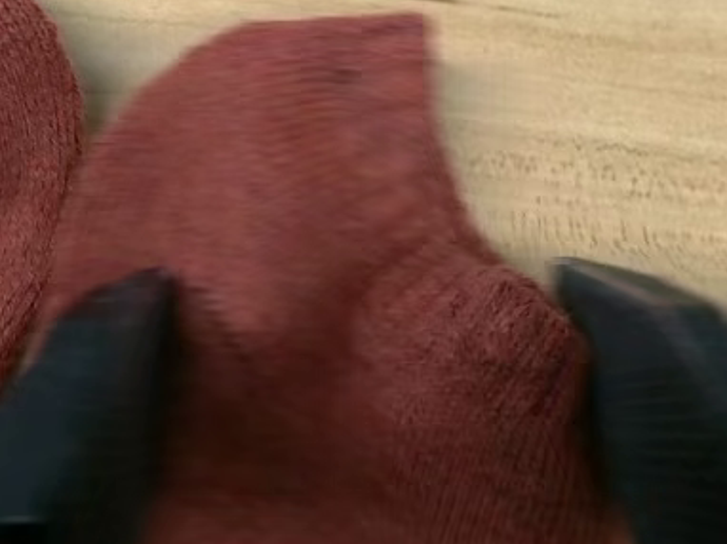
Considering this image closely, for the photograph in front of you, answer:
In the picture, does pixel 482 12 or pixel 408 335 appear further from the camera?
pixel 482 12

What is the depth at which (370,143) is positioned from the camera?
10.4cm

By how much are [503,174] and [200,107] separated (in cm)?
4.4

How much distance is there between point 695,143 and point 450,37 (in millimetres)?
40

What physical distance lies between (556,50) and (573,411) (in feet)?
0.188

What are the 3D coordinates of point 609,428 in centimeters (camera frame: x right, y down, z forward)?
(2.8, 1.8, 9.0)

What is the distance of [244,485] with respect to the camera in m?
0.091

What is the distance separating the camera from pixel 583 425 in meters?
0.093

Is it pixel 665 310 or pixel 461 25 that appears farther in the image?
pixel 461 25

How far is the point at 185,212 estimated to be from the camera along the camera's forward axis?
0.099 meters

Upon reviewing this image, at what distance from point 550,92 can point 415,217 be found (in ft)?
0.104

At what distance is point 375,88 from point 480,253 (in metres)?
0.029

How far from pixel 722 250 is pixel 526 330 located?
0.108 ft

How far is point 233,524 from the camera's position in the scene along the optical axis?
8.9 cm

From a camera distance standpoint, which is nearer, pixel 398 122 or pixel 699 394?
pixel 699 394

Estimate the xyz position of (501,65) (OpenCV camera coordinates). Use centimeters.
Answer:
(2.1, -3.2, 11.4)

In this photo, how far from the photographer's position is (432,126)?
0.355 feet

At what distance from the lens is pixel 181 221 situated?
0.098 m

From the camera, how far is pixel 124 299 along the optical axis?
0.288 feet

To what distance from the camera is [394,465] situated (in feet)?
0.295

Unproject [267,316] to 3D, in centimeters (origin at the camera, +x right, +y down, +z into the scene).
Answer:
(-1.2, 0.5, 9.2)
